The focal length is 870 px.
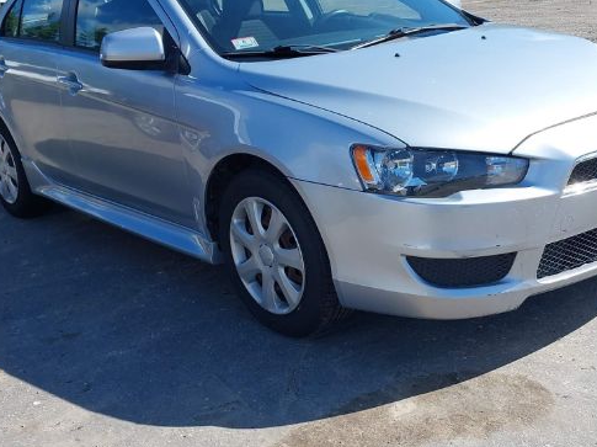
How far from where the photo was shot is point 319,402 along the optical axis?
11.4 feet

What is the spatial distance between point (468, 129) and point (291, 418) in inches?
51.6

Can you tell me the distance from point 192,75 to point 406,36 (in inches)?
44.6

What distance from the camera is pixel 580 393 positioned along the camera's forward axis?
3318 mm

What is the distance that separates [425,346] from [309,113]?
1.15 metres

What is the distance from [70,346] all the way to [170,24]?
165 centimetres

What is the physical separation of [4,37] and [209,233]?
9.08ft

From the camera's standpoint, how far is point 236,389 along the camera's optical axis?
3.63 m

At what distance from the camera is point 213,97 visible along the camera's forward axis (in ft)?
13.2

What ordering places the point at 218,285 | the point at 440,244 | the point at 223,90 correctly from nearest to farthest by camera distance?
the point at 440,244 < the point at 223,90 < the point at 218,285

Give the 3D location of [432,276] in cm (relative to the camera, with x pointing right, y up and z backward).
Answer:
(53, -21, -340)

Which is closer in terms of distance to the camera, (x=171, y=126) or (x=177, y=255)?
(x=171, y=126)

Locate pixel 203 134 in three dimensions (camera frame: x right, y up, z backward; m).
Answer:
(-0.44, 0.42, -4.06)

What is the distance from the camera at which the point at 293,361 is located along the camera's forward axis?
3806 mm

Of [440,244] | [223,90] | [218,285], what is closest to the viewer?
[440,244]

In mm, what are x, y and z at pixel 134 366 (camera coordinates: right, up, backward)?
(-727, -635, -3939)

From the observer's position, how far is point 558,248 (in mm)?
3451

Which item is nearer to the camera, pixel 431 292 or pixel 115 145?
pixel 431 292

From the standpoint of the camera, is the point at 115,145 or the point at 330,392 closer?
the point at 330,392

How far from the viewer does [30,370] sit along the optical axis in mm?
4024

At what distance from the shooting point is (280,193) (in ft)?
12.1

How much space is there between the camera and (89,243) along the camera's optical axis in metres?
5.70

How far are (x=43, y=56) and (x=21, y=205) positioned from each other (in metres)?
1.27
